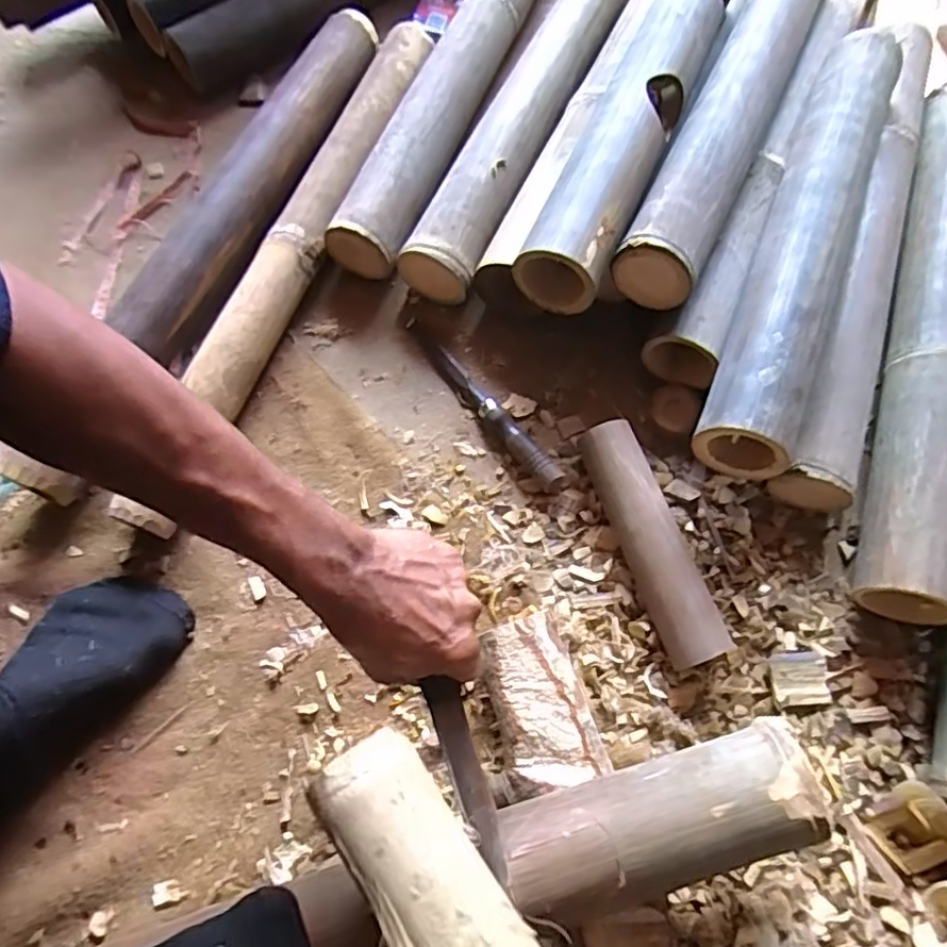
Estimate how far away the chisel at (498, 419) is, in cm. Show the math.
Edges: (411, 327), (561, 487)
Actual size ≈ 22.1 cm
Size in pixels = √((561 − 411)² + (487 − 327)²) = 219 px
Focal length ≈ 660 px
Depth = focal length × actual size ÷ size in pixels = 660 × 22.1 ÷ 219 = 66.6 cm
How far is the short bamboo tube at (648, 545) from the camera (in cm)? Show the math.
Edges: (593, 427), (707, 662)
Actual size ≈ 23.5 cm
Size in pixels = √((707 − 593)² + (662 − 427)²) = 261 px
Depth = focal length × actual size ÷ size in pixels = 660 × 23.5 ÷ 261 = 59.4 cm
